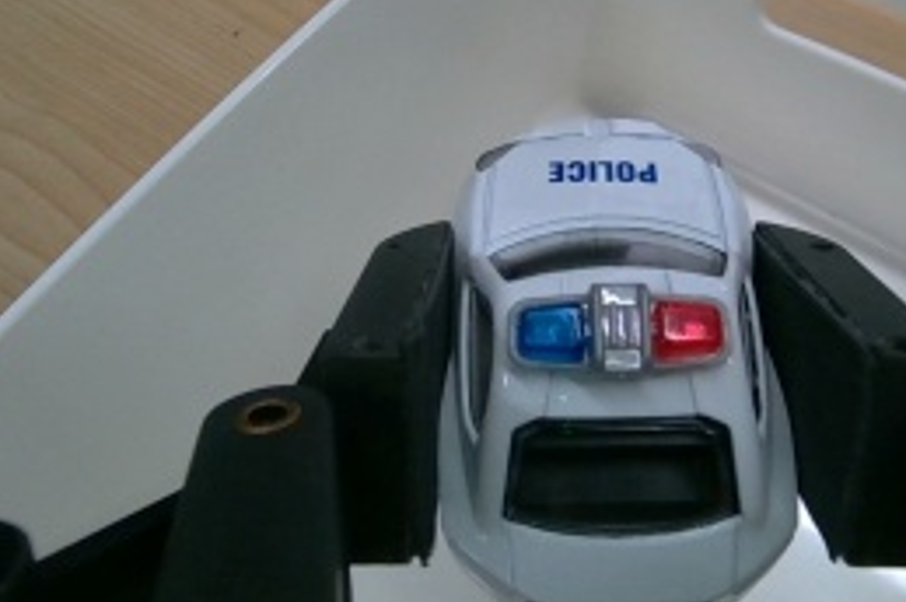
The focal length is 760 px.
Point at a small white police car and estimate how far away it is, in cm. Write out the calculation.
Location: (617, 467)
Opposite edges: (453, 369), (771, 369)
Size in pixels = 771 - 453 = 318 px
True size: about 3.7 cm
Distance = focal length * true size / size in pixels = 760 * 3.7 / 318 = 8.8 cm
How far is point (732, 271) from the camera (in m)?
0.091
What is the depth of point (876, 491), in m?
0.074
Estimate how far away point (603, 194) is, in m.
0.098
